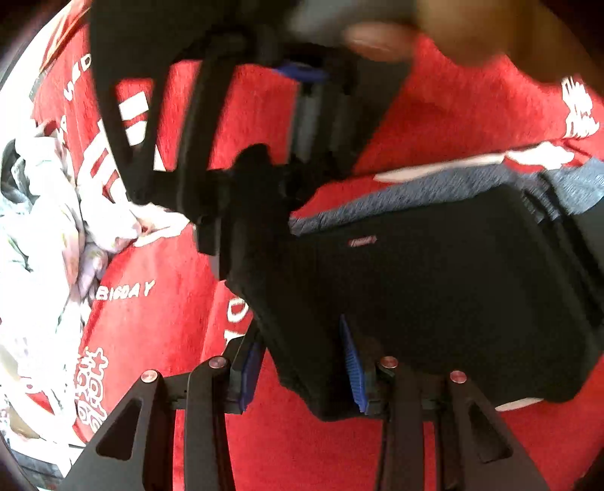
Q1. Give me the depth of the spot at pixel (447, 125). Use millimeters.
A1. 198 mm.

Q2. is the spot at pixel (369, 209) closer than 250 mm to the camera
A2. Yep.

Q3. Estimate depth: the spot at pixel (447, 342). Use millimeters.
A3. 108 mm.

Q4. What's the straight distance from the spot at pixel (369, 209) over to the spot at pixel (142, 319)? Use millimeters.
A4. 335 mm.

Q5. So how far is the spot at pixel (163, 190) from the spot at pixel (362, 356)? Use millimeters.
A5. 97 mm.

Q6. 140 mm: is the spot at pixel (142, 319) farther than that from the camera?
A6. Yep.

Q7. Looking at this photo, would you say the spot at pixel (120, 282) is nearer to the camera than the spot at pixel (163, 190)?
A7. Nope.

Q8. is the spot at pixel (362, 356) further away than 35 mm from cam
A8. Yep.

